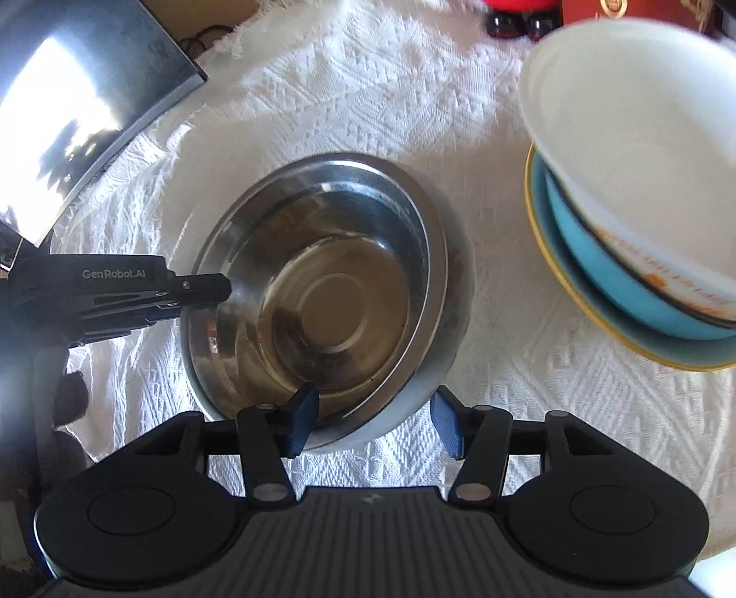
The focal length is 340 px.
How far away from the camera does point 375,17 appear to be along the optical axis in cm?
26.4

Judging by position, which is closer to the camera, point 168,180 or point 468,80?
point 468,80

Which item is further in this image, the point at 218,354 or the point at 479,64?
the point at 479,64

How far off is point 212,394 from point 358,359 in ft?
0.263

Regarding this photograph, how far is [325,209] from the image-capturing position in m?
0.188

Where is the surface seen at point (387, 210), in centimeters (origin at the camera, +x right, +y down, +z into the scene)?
(0.7, -5.0, 16.6)

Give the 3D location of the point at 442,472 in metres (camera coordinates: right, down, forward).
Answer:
(0.038, 0.089, 0.171)

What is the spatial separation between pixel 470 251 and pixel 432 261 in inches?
0.90

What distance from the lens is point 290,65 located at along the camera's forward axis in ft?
0.989

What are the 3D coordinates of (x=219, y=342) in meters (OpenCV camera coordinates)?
(-0.085, 0.017, 0.176)

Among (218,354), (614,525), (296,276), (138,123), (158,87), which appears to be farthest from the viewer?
(138,123)

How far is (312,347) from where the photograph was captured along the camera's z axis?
0.628ft

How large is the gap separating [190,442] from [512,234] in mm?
198

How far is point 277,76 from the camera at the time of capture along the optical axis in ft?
1.003

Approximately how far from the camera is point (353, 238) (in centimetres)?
19.8

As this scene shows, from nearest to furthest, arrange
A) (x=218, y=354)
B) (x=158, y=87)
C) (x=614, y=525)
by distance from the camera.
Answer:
1. (x=614, y=525)
2. (x=218, y=354)
3. (x=158, y=87)

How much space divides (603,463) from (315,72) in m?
0.390

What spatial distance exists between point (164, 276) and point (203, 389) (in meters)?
0.063

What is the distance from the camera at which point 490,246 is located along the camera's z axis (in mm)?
200

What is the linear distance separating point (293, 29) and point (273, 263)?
0.311 metres

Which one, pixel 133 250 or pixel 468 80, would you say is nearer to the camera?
pixel 468 80

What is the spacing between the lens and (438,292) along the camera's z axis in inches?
5.08

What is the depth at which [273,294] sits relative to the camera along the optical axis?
20.2 centimetres
